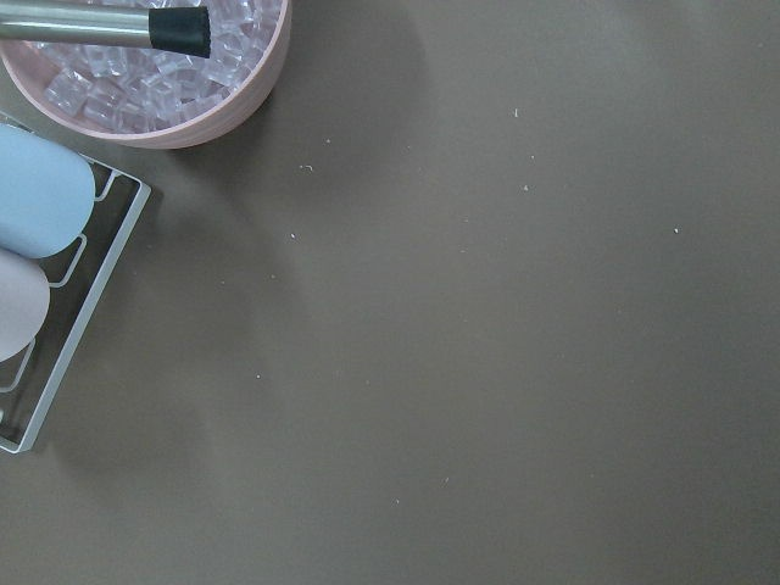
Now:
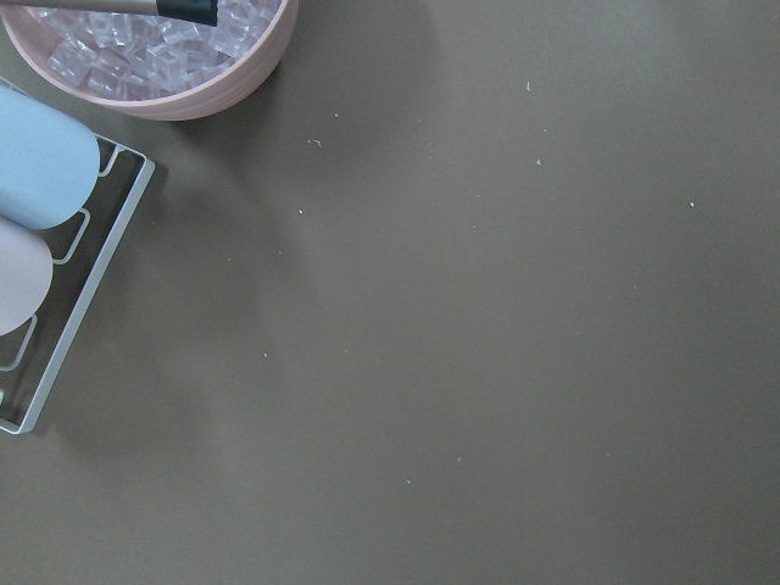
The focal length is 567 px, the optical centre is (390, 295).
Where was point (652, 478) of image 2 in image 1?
[635, 498]
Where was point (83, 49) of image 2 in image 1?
[79, 79]
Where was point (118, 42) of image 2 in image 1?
[114, 71]
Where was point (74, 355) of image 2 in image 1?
[72, 375]
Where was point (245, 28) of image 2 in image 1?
[238, 58]
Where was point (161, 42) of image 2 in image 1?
[155, 72]
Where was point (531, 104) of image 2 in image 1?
[519, 130]
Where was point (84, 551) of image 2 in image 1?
[82, 567]
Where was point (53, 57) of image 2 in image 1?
[49, 89]
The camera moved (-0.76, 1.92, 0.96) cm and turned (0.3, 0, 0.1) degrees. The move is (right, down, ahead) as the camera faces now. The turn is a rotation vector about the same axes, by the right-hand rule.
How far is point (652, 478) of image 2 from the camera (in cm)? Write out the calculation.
Match in image 1: (635, 498)
Lens distortion: small
Corrected for the turn = (635, 498) rotated by (-0.3, 0, -0.1) degrees = (636, 501)
Disparity in y = 501 - 478 = 23 px
Pixels from centre = 501 - 295 = 206 px
Depth = (focal length × move down - pixels from centre × move ahead) / disparity = (567 × 1.92 - 206 × 0.96) / 23 = (1088.64 - 197.76) / 23 = 890.88 / 23 = 38.7 cm
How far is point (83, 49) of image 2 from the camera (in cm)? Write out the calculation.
Match in image 1: (79, 79)
Lens distortion: small
Corrected for the turn = (79, 79) rotated by (-0.3, 0, -0.1) degrees = (79, 83)
Disparity in y = 83 - 49 = 34 px
Pixels from centre = 83 - 295 = -212 px
Depth = (focal length × move down - pixels from centre × move ahead) / disparity = (567 × 1.92 - (-212) × 0.96) / 34 = (1088.64 - (-203.52)) / 34 = 1292.16 / 34 = 38.0 cm
